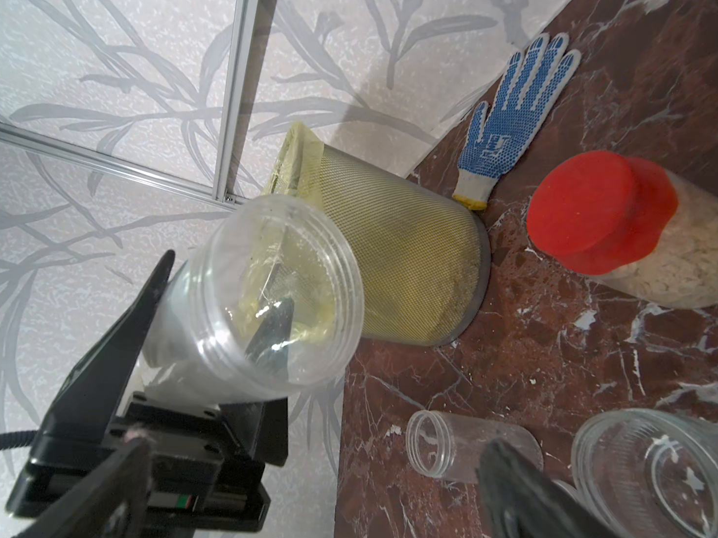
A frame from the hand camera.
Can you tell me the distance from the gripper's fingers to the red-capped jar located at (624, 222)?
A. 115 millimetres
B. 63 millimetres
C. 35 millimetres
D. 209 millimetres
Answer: D
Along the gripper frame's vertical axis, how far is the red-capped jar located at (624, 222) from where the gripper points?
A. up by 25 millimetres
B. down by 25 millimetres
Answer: A
